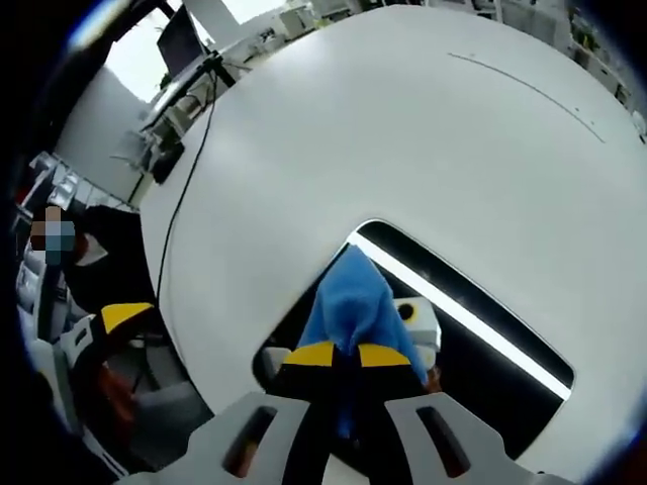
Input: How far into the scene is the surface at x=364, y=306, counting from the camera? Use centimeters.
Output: 10.4
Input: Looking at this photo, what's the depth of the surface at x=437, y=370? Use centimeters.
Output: 10.6
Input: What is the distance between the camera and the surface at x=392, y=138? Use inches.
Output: 6.8
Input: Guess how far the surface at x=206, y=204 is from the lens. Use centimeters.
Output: 23.0
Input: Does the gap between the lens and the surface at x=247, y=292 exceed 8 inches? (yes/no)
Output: No.
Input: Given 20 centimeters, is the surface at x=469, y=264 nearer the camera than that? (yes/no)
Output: Yes.
